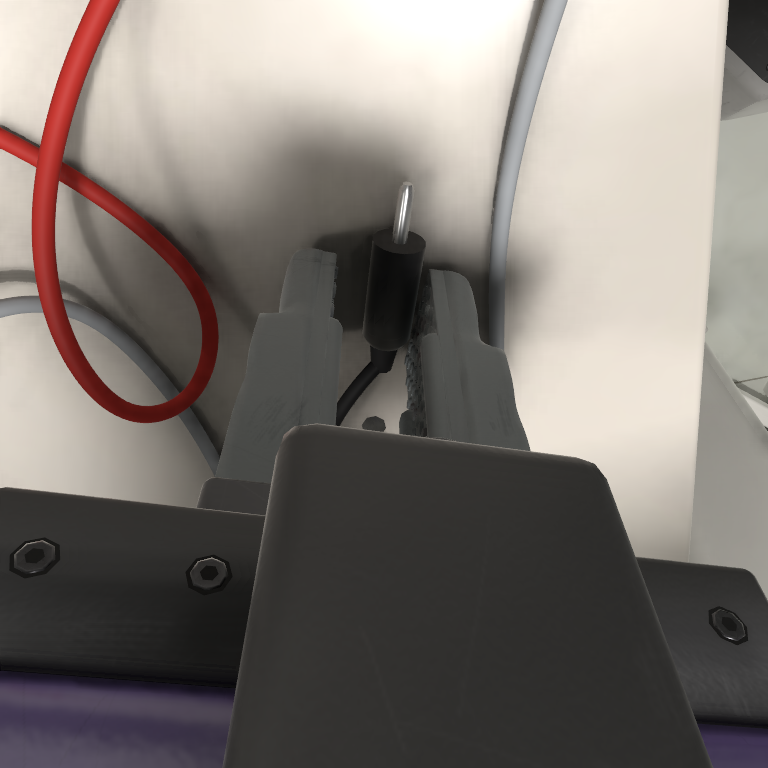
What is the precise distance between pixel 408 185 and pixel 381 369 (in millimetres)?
49

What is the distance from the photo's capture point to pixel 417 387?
0.468 ft

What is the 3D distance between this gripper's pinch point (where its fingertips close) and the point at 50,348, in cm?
8.9

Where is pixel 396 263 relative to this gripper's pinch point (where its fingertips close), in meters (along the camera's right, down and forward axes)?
(0.005, -0.008, -0.017)

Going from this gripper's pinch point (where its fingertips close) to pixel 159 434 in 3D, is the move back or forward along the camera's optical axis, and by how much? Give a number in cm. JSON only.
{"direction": "forward", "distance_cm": 3.3}

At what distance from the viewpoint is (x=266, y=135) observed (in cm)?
13.4

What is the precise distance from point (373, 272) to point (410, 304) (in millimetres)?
12

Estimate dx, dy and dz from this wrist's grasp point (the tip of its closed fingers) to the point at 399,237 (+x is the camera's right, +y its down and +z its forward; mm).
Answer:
(6, -14, -17)

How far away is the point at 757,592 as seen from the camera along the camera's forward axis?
7.9 centimetres

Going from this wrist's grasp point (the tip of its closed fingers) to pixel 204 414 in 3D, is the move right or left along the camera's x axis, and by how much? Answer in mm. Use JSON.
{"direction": "left", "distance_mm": 51}

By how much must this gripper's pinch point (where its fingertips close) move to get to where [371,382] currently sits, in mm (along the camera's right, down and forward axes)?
(-1, 19, 21)

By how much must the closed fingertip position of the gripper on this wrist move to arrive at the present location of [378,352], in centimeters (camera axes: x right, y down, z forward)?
(0.1, 1.1, 0.2)

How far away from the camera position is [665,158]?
13.7 centimetres

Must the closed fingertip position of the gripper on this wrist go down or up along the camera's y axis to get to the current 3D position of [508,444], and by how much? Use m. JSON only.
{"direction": "down", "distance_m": 0.029}

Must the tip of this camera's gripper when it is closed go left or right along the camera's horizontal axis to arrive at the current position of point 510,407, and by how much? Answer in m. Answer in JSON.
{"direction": "right", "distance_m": 0.026}

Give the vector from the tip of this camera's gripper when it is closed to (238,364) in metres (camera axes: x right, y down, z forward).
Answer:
(-0.038, 0.014, 0.016)

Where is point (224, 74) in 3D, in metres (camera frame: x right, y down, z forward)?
(-0.032, -0.063, 0.126)

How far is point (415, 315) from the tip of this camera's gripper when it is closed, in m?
0.01

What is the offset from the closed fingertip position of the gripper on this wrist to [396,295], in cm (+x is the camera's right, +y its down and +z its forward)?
(0.6, -0.1, -1.2)
